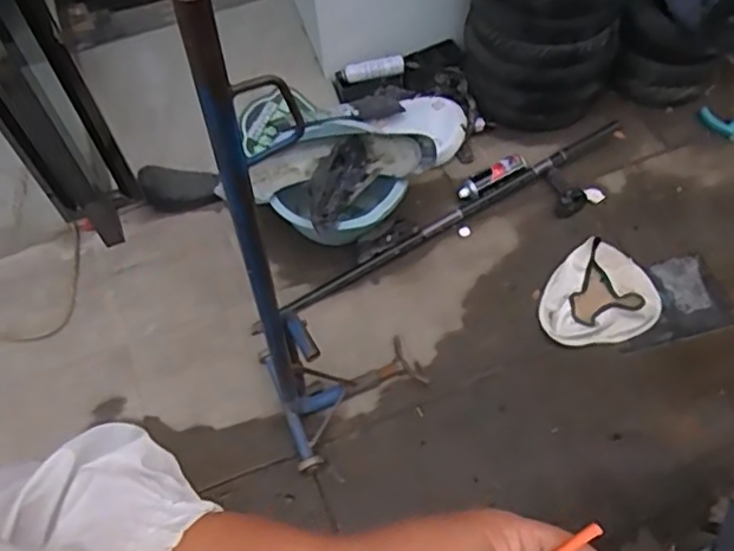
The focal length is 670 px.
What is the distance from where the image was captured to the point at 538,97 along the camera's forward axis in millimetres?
1883

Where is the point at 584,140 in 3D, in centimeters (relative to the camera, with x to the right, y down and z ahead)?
(61.1, -38.0, 188.0)

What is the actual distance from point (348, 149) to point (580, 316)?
69.2 cm

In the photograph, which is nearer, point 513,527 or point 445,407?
point 513,527

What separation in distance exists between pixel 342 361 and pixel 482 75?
945mm

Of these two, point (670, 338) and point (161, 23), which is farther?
point (161, 23)

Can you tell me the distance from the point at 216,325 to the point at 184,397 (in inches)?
7.27

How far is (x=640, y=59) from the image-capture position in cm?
185.2

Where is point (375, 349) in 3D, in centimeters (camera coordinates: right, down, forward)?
(1.9, 16.9, 153.7)

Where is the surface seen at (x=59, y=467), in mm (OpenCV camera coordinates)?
(-142, 89, 311)

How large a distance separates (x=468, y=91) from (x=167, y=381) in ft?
3.841

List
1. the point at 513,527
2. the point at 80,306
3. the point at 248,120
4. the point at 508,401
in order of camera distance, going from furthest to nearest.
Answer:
the point at 248,120, the point at 80,306, the point at 508,401, the point at 513,527

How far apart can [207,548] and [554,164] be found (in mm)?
1702

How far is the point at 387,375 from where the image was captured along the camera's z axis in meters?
1.498

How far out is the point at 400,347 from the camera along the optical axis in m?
1.541

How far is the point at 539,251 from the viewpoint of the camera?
168.0 cm

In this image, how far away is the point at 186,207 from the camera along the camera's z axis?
1.793 metres

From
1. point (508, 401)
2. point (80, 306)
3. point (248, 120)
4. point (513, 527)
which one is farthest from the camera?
point (248, 120)

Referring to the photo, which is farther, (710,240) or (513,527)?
(710,240)

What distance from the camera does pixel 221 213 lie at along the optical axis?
5.891 ft

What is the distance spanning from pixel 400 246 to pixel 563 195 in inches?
18.12

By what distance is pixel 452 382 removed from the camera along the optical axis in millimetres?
1489

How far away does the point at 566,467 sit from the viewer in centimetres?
138.0
